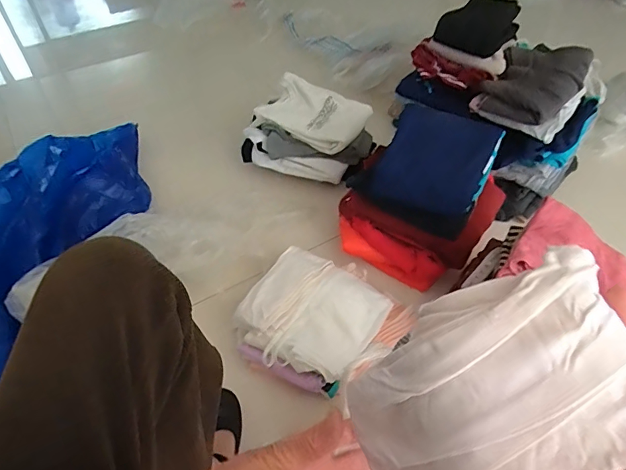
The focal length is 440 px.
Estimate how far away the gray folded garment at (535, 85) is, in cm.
102.5
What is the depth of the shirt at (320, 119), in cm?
111.0
